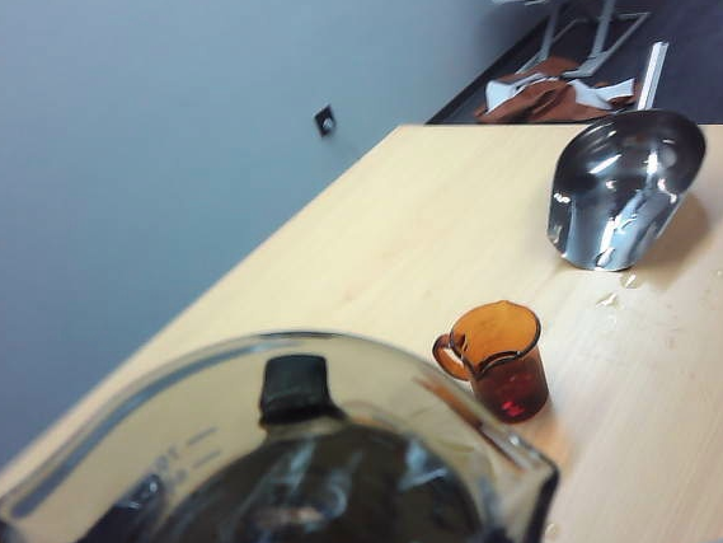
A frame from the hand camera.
Operator: Estimate, in the real 3D scene, the distance from pixel (x=210, y=233) to pixel (x=333, y=333). Report lengths in metres.
Robot: ~1.43m
Operator: Is it more than 4.3m from the camera to pixel (x=210, y=233)? (yes/no)
Robot: no
Operator: depth of pixel (x=554, y=366)
Report lengths in metres.
Robot: ~0.41m
Operator: hey which is further back, pixel (x=390, y=295) or pixel (x=717, y=106)
Robot: pixel (x=717, y=106)
